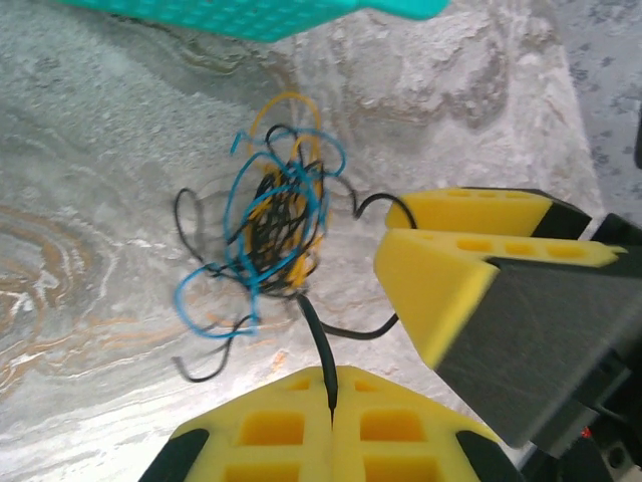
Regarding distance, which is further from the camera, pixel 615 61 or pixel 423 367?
pixel 615 61

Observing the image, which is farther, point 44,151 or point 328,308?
point 328,308

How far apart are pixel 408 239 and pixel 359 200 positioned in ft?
0.500

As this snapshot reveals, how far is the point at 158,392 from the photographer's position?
0.618 ft

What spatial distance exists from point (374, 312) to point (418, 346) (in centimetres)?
15.6

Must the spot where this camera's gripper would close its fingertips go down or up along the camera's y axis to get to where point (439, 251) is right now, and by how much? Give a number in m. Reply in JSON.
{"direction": "up", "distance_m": 0.032}

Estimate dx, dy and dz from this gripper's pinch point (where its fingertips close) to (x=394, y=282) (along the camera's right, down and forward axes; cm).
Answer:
(2.0, -2.3, 2.7)

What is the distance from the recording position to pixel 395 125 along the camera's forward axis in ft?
0.954

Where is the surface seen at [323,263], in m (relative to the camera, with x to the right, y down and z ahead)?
(-0.002, 0.014, 0.246)

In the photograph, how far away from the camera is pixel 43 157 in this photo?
170 mm

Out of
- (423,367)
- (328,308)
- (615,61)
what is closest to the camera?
(328,308)

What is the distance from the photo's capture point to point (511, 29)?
15.43 inches

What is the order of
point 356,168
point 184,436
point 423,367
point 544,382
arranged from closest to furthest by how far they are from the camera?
point 184,436, point 544,382, point 356,168, point 423,367

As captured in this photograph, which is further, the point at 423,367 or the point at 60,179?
the point at 423,367

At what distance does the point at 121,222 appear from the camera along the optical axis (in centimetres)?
18.5

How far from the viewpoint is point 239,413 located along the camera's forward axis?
6.9 cm

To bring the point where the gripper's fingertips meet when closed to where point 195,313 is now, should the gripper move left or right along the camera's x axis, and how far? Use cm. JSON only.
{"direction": "left", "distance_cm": 6.8}

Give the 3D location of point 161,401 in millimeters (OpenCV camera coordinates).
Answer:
(-79, 77, 188)

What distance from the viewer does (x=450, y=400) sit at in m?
0.301

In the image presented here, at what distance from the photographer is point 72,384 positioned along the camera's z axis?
169mm

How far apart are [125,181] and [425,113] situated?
0.226 m

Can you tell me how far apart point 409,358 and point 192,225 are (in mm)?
176

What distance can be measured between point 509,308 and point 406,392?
0.038 metres

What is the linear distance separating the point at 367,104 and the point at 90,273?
0.202 m

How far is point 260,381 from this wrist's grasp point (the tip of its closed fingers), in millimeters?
137

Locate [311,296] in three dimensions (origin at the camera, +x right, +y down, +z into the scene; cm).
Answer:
(-0.9, 3.3, 23.9)

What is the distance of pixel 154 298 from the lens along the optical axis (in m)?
0.191
